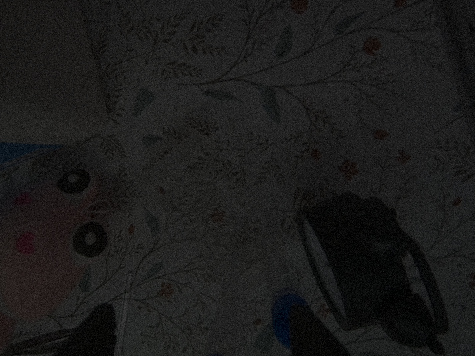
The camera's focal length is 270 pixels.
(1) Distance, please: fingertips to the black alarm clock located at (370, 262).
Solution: 12.6 cm
